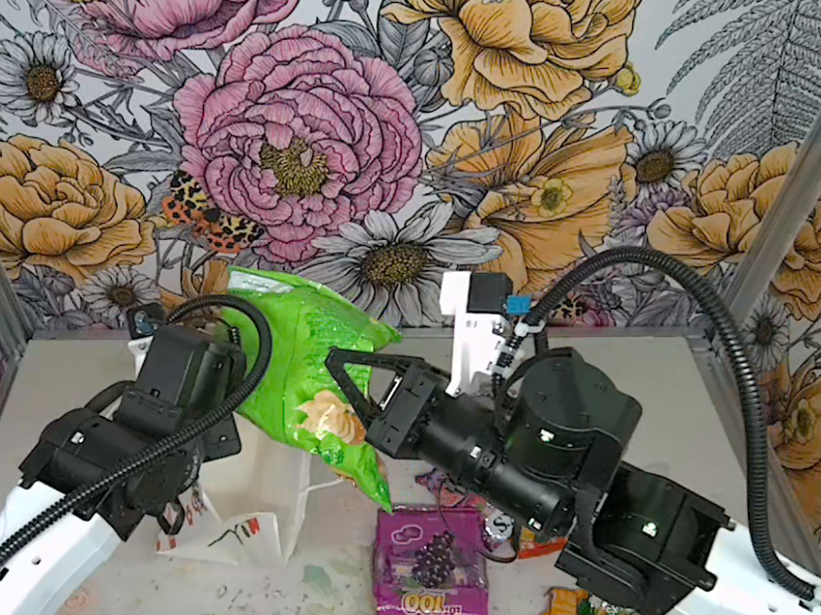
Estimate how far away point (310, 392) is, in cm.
57.8
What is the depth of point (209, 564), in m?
0.95
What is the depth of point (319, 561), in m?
0.96
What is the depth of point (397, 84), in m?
0.95
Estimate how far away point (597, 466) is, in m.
0.44
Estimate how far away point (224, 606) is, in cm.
92.5
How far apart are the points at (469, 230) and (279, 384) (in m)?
0.64
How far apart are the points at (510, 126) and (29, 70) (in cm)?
62.2
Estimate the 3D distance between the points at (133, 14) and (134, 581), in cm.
69.3
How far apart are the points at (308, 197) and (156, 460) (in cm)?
69.1
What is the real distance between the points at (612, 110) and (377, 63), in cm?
31.8
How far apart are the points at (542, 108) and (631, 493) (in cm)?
67.2
